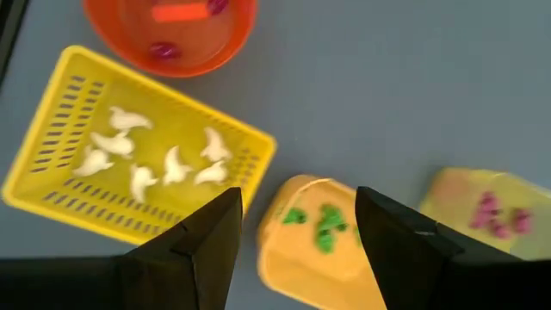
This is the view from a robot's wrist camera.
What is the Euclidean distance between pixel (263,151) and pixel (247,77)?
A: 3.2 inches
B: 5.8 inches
A
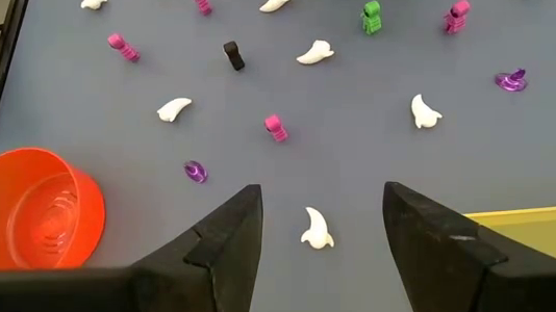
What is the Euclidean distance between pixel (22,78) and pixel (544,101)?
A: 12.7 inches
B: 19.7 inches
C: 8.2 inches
B
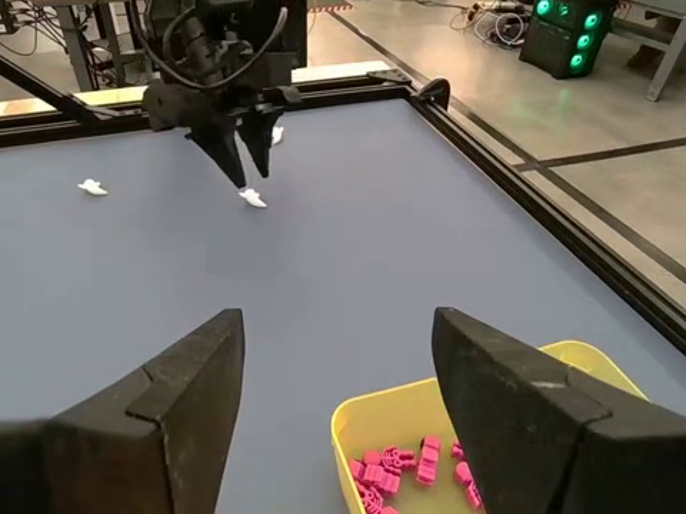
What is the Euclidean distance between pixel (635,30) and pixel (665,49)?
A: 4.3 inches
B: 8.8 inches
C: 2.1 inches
B
